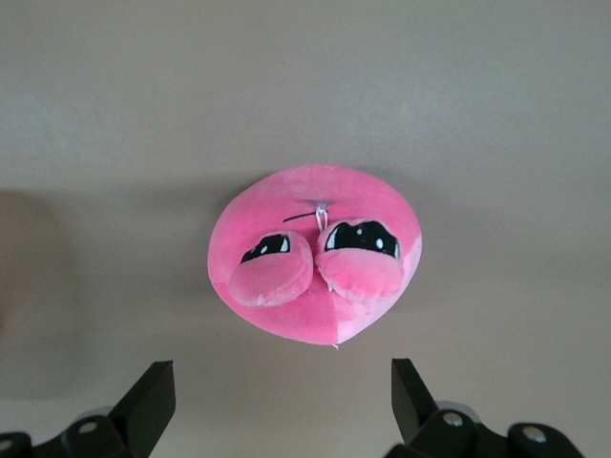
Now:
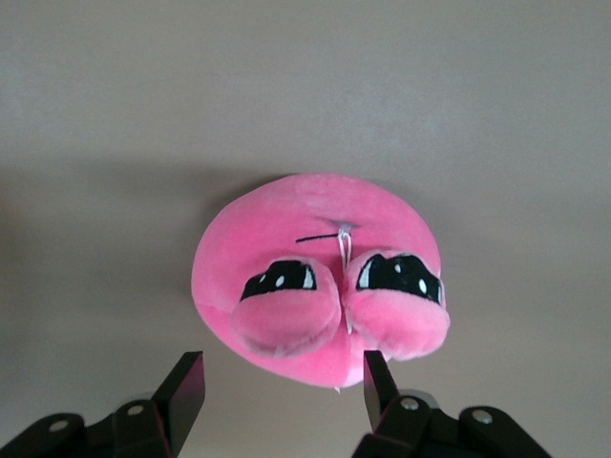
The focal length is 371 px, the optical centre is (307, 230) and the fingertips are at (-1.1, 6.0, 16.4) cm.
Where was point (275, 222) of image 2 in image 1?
[266, 208]
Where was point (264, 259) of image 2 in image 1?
[257, 237]
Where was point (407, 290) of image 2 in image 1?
[364, 247]
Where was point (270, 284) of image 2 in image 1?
[257, 253]
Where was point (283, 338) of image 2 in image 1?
[263, 289]
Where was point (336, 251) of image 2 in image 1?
[315, 225]
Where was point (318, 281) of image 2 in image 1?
[292, 245]
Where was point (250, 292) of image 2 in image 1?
[242, 261]
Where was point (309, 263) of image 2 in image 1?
[287, 234]
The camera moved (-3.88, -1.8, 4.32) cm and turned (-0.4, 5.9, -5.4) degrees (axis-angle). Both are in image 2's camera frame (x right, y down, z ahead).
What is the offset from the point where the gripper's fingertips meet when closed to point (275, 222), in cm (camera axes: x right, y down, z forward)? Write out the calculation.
In image 1: (266, 208)
Lens distortion: small
Without the rotation = (266, 208) rotated by (0.4, -5.9, 5.4) degrees = (229, 199)
Shift in x = 229 − 275 = -46 px
Pixels from centre = 229 − 307 = -78 px
Depth = (focal length × move right − pixels from centre × move ahead) / shift = (371 × (-3.88) − (-78) × 4.32) / (-46) = (-1439.48 − (-336.96)) / (-46) = -1102.52 / (-46) = 24.0 cm
Right of the camera = (x − centre x) × depth / focal length = (275 − 307) × 24.0 / 371 = -2.1 cm
Down from the camera = (y − centre y) × depth / focal length = (222 − 230) × 24.0 / 371 = -0.5 cm
From the fingertips = (right, down, depth) − fingertips = (-2.1, -0.5, 24.0) − (-1.1, 6.0, 16.4) = (-1.0, -6.5, 7.6) cm
Between the fingers? no
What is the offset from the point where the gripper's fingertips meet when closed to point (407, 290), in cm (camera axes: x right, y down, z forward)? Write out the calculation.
In image 1: (364, 247)
Lens distortion: small
Without the rotation = (364, 247) rotated by (0.4, -5.9, 5.4) degrees = (324, 248)
Shift in x = 324 − 407 = -83 px
Pixels from centre = 324 − 307 = 17 px
Depth = (focal length × move right − pixels from centre × move ahead) / shift = (371 × (-3.88) − 17 × 4.32) / (-83) = (-1439.48 − 73.44) / (-83) = -1512.92 / (-83) = 18.2 cm
Right of the camera = (x − centre x) × depth / focal length = (407 − 307) × 18.2 / 371 = 4.9 cm
Down from the camera = (y − centre y) × depth / focal length = (290 − 230) × 18.2 / 371 = 2.9 cm
From the fingertips = (right, down, depth) − fingertips = (4.9, 2.9, 18.2) − (-1.1, 6.0, 16.4) = (6.0, -3.1, 1.8) cm
Between the fingers? no
